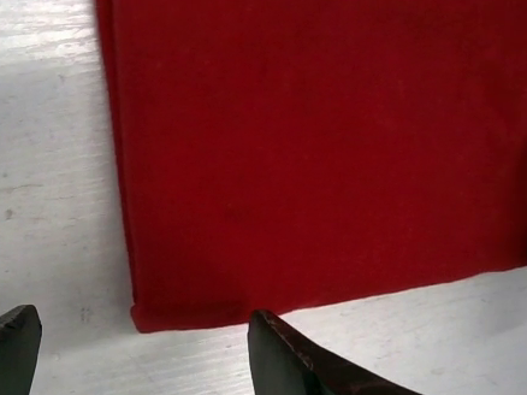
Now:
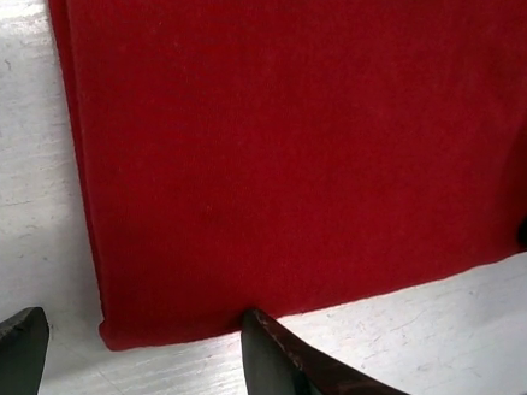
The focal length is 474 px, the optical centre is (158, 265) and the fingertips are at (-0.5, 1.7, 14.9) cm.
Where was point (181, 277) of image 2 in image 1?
[206, 269]
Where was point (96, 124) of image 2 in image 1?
[134, 130]
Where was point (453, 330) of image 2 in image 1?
[467, 336]
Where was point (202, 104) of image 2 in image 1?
[227, 115]
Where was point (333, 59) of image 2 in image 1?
[344, 76]
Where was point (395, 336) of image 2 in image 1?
[408, 338]
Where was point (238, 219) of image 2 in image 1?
[258, 219]
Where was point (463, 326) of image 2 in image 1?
[477, 333]
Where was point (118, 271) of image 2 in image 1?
[150, 260]
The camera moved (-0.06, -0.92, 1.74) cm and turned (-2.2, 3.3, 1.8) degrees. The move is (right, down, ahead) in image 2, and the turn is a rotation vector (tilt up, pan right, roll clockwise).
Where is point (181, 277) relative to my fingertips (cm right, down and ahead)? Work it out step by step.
Same point in image 1: (206, 269)
Lens distortion: small
Corrected for the turn = (206, 269) rotated by (2.2, -3.3, -1.8) degrees = (178, 250)
Shift in y = 250 − 277 = -27 px
Pixels from centre = 250 − 265 = -15 px
Depth = (focal length × move down − pixels from centre × move ahead) ÷ shift = (474 × (-0.92) − (-15) × 1.74) ÷ (-27) = (-436.08 − (-26.1)) ÷ (-27) = -409.98 ÷ (-27) = 15.2 cm
Right of the camera = (x − centre x) × depth ÷ focal length = (181 − 158) × 15.2 ÷ 474 = 0.7 cm
Down from the camera = (y − centre y) × depth ÷ focal length = (277 − 265) × 15.2 ÷ 474 = 0.4 cm
Offset = (right, down, depth) − fingertips = (0.7, 0.4, 15.2) − (-0.5, 1.7, 14.9) = (1.2, -1.3, 0.3) cm
Between the fingers? maybe
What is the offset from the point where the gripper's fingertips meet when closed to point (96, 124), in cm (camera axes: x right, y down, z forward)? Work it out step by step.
Same point in image 1: (134, 130)
Lens distortion: small
Corrected for the turn = (134, 130) rotated by (2.2, -3.3, -1.8) degrees = (101, 111)
Shift in y = 111 − 124 = -13 px
Pixels from centre = 111 − 265 = -154 px
Depth = (focal length × move down − pixels from centre × move ahead) ÷ shift = (474 × (-0.92) − (-154) × 1.74) ÷ (-13) = (-436.08 − (-267.96)) ÷ (-13) = -168.12 ÷ (-13) = 12.9 cm
Right of the camera = (x − centre x) × depth ÷ focal length = (96 − 158) × 12.9 ÷ 474 = -1.7 cm
Down from the camera = (y − centre y) × depth ÷ focal length = (124 − 265) × 12.9 ÷ 474 = -3.8 cm
Offset = (right, down, depth) − fingertips = (-1.7, -3.8, 12.9) − (-0.5, 1.7, 14.9) = (-1.2, -5.5, -2.0) cm
Between the fingers? no
